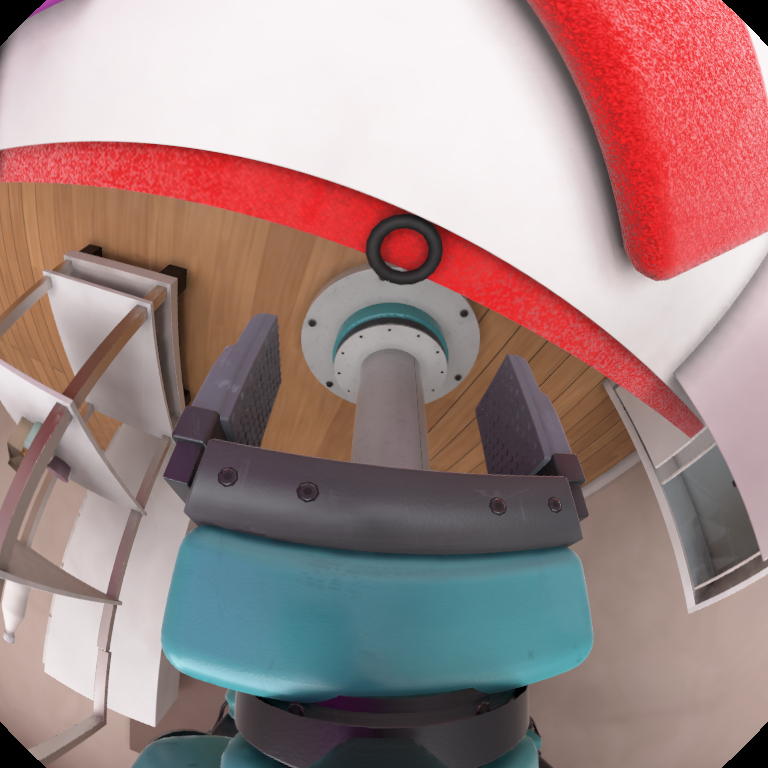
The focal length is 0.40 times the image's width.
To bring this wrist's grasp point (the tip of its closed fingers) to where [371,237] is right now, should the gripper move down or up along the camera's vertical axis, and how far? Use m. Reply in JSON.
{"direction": "up", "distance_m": 0.104}

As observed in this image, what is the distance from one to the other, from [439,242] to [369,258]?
5.6cm

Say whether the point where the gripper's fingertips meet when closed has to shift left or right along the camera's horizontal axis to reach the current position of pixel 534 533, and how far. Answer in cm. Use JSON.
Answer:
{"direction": "right", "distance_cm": 3.3}

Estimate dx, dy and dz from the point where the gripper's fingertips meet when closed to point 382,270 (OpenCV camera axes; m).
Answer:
(-0.003, -0.083, 0.103)

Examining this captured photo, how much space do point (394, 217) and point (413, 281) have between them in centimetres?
5.6

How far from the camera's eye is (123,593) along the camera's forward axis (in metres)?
0.776

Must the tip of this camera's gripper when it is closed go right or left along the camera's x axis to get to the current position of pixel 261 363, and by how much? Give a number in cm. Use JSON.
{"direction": "left", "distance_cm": 4.5}

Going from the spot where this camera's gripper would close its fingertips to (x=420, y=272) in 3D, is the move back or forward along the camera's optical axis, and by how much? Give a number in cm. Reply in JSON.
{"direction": "forward", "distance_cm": 10.5}

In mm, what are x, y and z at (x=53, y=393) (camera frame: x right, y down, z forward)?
(-630, 18, 342)

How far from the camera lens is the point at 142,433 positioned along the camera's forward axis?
1308 millimetres

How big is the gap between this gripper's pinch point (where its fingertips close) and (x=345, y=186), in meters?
0.145

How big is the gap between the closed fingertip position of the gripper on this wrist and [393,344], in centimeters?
65.5

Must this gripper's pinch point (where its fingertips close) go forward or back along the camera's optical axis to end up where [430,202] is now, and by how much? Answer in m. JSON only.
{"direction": "forward", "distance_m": 0.060}

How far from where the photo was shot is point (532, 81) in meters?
0.116

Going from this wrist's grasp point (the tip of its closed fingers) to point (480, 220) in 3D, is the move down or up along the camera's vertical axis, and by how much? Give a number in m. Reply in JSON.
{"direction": "up", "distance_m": 0.114}

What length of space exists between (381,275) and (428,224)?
0.185 ft

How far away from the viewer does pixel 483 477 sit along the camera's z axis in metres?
0.070

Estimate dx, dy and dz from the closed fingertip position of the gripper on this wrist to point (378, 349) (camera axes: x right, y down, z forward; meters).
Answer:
(-0.016, -0.082, 0.660)

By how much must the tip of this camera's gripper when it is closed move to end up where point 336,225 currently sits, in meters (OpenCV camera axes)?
(-0.039, -0.117, 0.087)

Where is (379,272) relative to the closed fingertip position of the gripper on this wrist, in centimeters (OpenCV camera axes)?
(-0.6, -8.2, 10.5)
